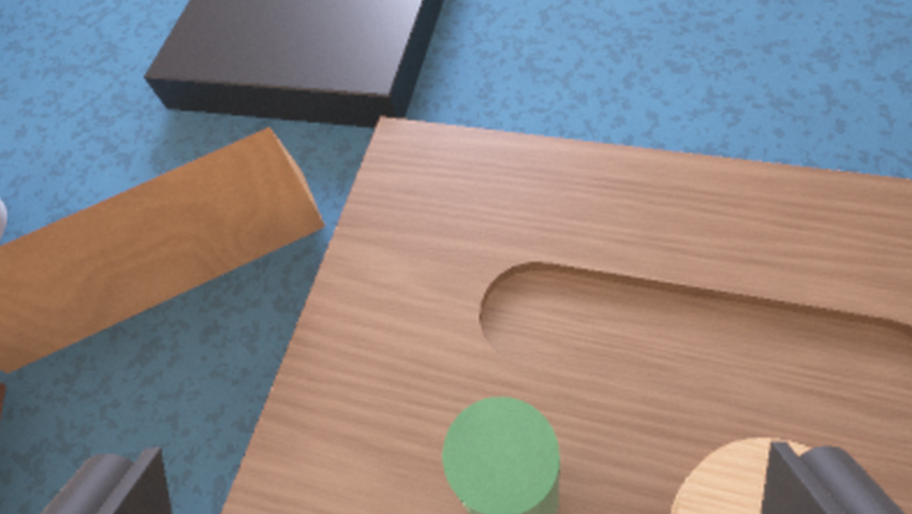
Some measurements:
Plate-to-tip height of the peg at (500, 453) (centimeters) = 5
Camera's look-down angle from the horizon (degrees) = 60
